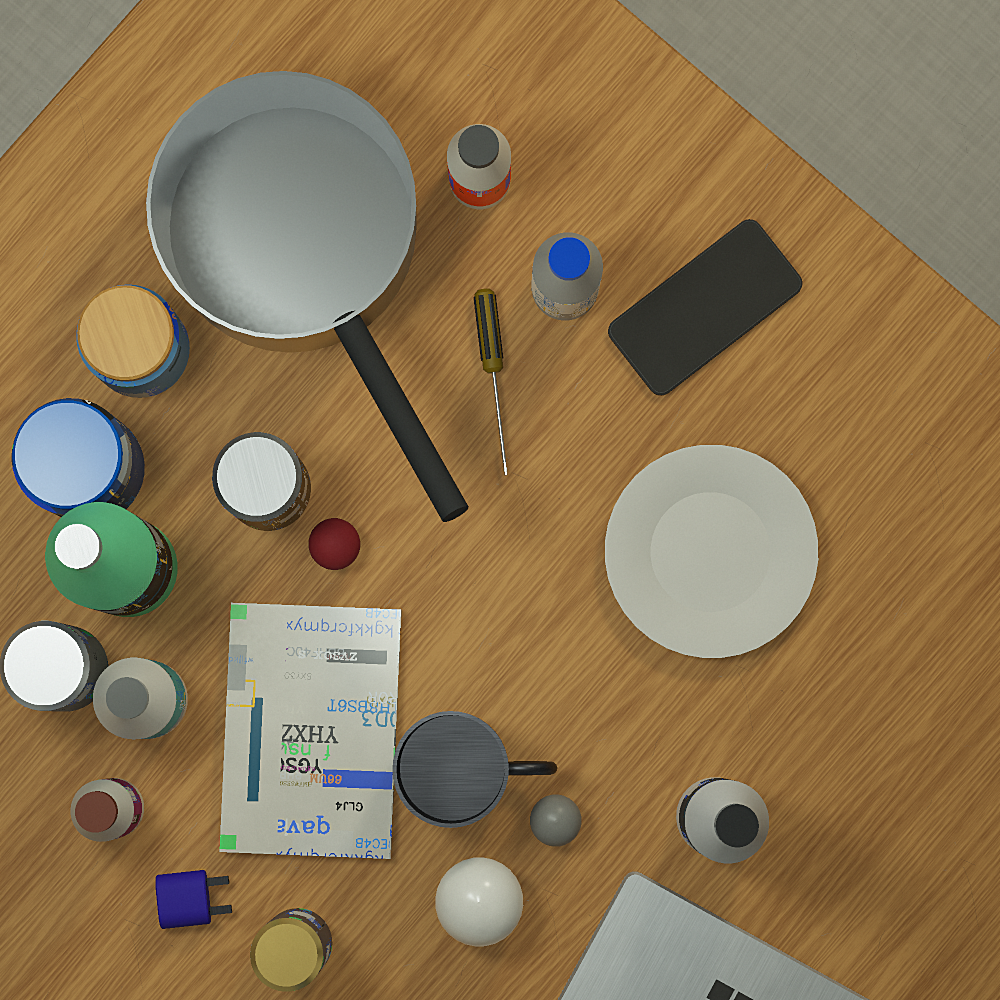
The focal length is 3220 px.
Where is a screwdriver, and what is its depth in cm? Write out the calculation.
Location: (490, 347)
Edges: (483, 289), (506, 474)
Span in pixels = sqrt((506 - 483)^2 + (474 - 289)^2) = 186 px
Physical span: about 14.3 cm
Depth = focal length * physical span / span in pixels = 3220 * 14.3 / 186 = 247.6 cm
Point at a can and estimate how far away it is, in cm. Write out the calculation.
Location: (52, 666)
Edges: (42, 710), (62, 623)
Span in pixels = sqrt((62 - 42)^2 + (710 - 623)^2) = 89 px
Physical span: about 6.5 cm
Depth = focal length * physical span / span in pixels = 3220 * 6.5 / 89 = 235.2 cm
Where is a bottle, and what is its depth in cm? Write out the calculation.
Location: (140, 698)
Edges: (140, 658), (140, 738)
Span in pixels = 738 - 658 = 80 px
Physical span: about 5.9 cm
Depth = focal length * physical span / span in pixels = 3220 * 5.9 / 80 = 237.5 cm
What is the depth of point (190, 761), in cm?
247.3
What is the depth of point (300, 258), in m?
2.50
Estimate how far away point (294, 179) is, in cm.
250.1
